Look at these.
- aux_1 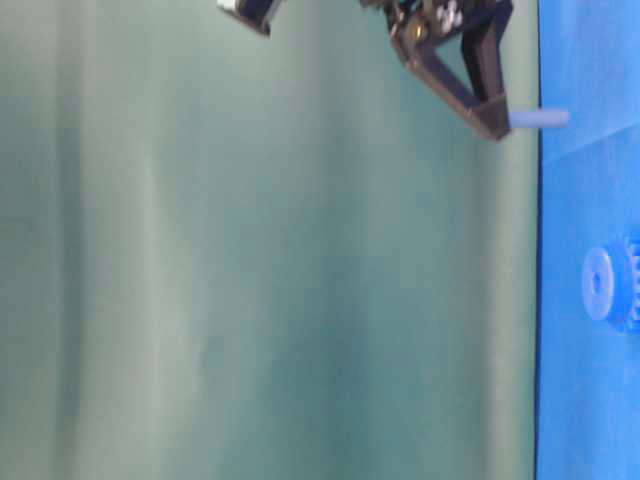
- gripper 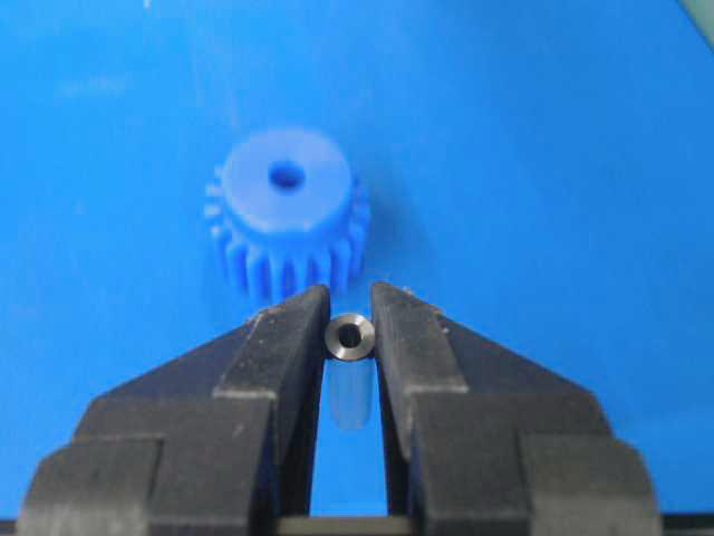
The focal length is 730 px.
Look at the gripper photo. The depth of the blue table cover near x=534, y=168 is 13.2 in.
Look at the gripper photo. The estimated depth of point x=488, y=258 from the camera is 12.0 in.
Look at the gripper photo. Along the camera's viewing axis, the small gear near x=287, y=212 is 10.1 in out.
